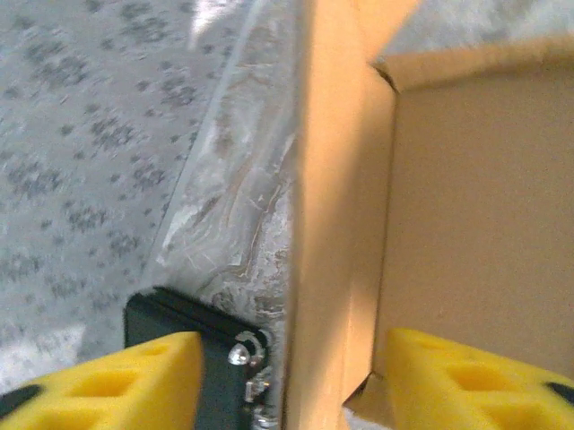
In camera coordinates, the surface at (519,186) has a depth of 254 mm.
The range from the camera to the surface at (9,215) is 343 mm.
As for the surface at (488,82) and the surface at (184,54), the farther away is the surface at (184,54).
